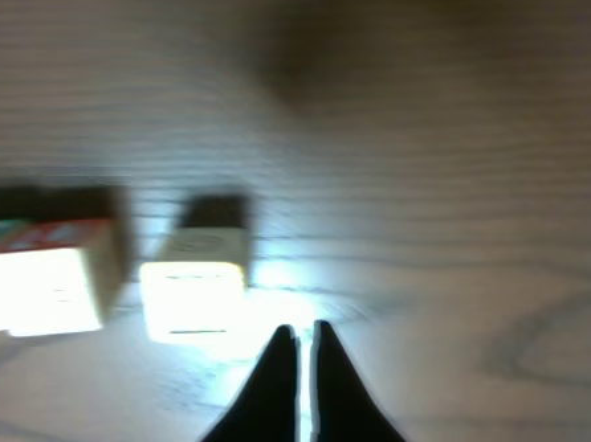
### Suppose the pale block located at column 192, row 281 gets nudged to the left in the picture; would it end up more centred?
No

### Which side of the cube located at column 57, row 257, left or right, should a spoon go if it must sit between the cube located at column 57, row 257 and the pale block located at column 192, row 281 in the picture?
Right

